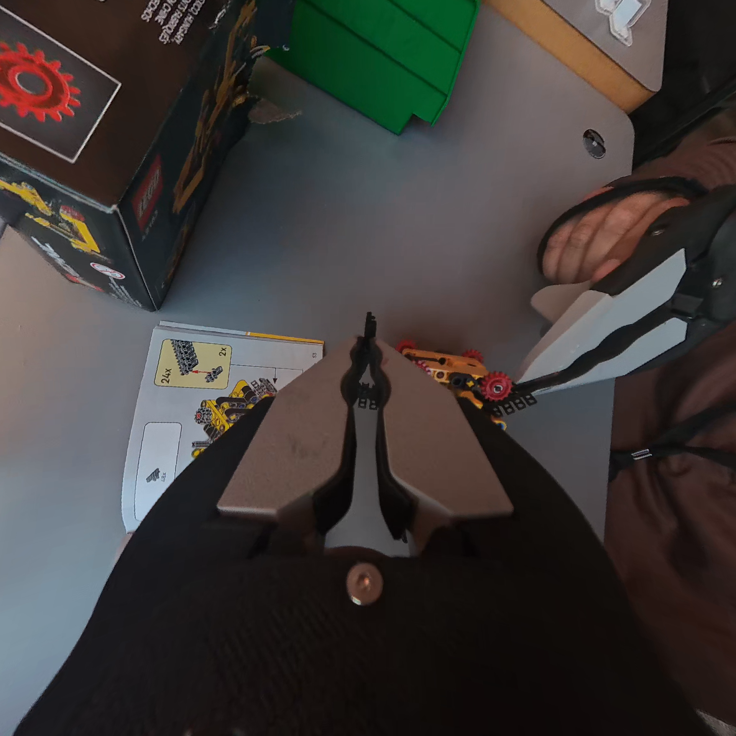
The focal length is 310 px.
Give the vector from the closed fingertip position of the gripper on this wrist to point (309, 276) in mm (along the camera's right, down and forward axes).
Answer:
(-41, -51, 69)

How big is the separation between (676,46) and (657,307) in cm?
99.5

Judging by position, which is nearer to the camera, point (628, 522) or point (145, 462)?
point (145, 462)

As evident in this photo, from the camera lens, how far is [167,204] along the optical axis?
123mm

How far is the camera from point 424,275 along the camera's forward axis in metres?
0.254

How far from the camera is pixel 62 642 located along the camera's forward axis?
6.07 inches

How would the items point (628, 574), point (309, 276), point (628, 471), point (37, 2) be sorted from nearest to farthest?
point (37, 2) < point (309, 276) < point (628, 574) < point (628, 471)

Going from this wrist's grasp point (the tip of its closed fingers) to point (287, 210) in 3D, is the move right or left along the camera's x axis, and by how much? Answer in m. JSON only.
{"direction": "left", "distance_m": 0.058}

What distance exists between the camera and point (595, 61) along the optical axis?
340 millimetres

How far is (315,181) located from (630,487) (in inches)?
15.85

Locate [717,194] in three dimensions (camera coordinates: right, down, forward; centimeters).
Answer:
(17.0, -8.5, 15.0)

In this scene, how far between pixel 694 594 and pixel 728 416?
0.152 m

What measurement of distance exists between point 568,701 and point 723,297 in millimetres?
232

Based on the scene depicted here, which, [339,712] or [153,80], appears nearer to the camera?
[339,712]

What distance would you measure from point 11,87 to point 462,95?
0.338 metres

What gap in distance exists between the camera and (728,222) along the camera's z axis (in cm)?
15.1

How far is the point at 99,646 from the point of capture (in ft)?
0.152

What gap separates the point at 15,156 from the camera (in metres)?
0.073

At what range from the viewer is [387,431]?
0.274 feet

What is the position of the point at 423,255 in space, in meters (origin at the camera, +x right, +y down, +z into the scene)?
(0.046, -0.093, 0.255)

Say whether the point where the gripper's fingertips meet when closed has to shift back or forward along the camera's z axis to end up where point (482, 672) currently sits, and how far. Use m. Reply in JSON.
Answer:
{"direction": "back", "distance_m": 0.111}

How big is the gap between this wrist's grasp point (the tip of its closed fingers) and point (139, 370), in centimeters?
13.6

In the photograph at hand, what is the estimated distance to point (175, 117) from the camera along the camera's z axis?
3.74 inches

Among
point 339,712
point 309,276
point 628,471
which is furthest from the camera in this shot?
point 628,471

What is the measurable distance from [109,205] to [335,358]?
2.97 inches

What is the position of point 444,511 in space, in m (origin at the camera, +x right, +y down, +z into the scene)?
(0.016, 0.030, 0.064)

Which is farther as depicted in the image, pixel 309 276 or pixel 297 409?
pixel 309 276
